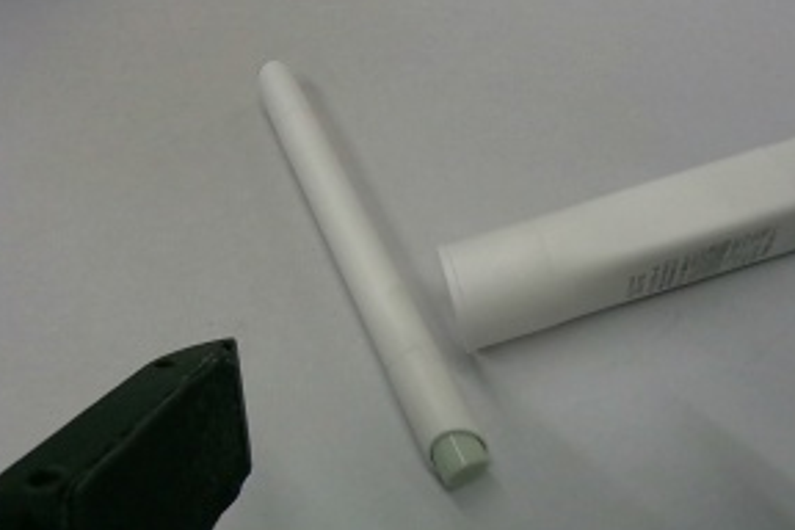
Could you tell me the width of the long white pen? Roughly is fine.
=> about 1 centimeter
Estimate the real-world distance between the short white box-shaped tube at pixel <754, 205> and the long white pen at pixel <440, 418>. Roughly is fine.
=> about 8 centimeters
